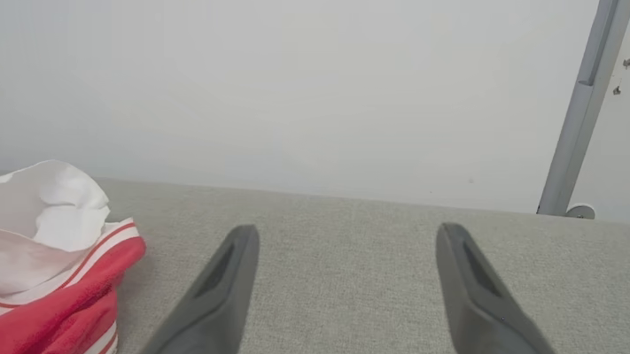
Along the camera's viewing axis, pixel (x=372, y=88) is 56.5 cm out.
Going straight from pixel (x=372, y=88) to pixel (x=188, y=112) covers 25.4 cm.
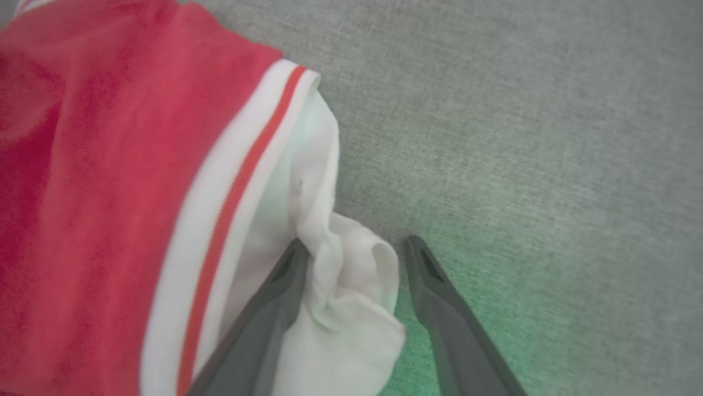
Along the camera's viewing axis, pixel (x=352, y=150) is 10.0 cm out.
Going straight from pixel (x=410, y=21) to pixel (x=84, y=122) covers 12.8 cm.
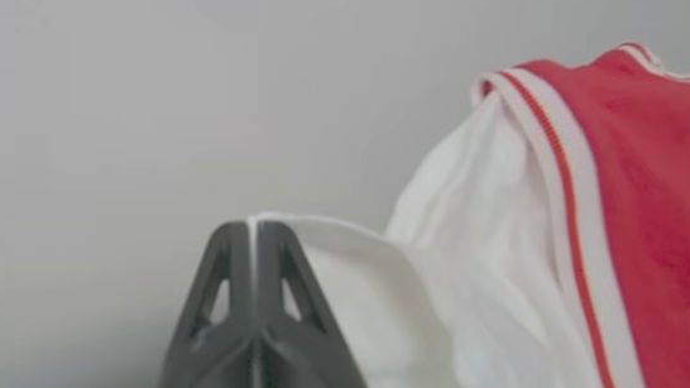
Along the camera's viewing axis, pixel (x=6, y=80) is 41.5 cm out.
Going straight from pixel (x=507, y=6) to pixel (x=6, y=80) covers 37.8 cm.
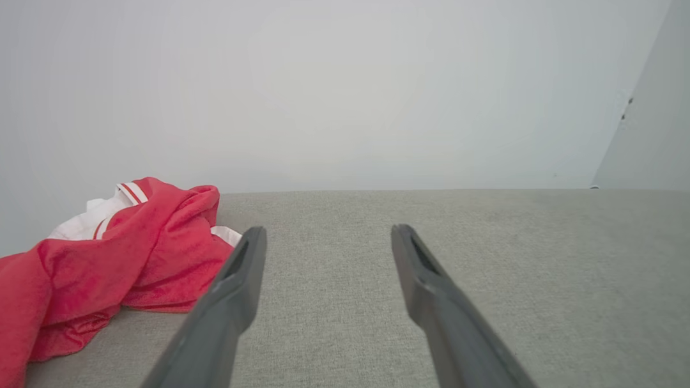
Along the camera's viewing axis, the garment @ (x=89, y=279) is 21.1 cm out.
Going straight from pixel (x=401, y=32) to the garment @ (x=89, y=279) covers 53.2 cm.
